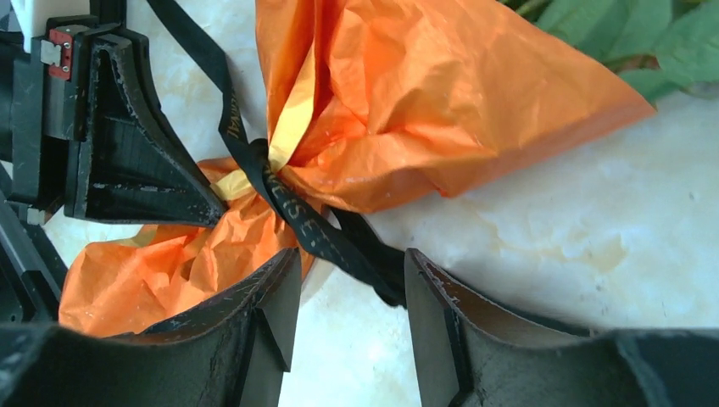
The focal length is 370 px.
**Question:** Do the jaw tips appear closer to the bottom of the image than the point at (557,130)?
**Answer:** yes

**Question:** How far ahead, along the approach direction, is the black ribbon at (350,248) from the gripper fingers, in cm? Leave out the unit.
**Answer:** 1.9

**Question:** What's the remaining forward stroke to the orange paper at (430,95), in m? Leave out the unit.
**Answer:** 0.035

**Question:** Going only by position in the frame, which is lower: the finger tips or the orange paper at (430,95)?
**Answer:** the finger tips

